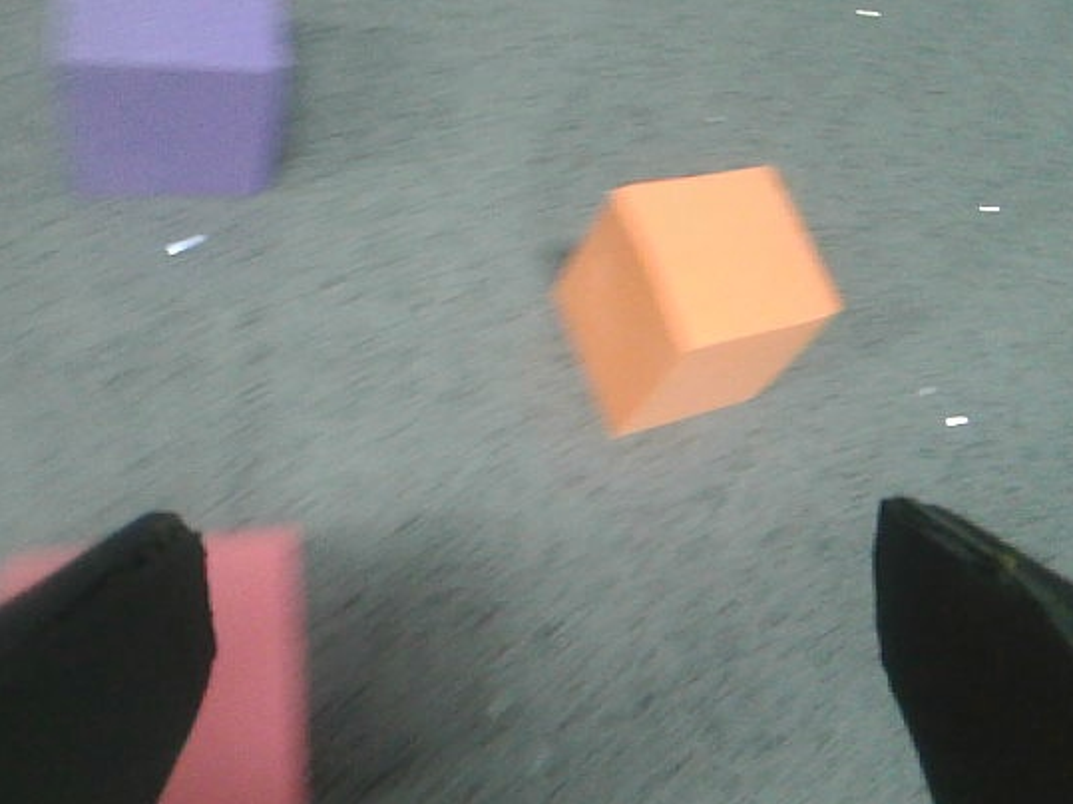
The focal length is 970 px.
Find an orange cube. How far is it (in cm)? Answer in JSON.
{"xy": [697, 297], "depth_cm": 29.2}
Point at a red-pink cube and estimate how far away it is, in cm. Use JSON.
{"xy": [241, 695], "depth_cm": 20.2}
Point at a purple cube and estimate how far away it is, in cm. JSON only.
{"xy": [170, 78], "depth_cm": 28.4}
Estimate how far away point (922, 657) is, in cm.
9.3
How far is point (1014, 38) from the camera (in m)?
0.524
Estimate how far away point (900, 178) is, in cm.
44.1
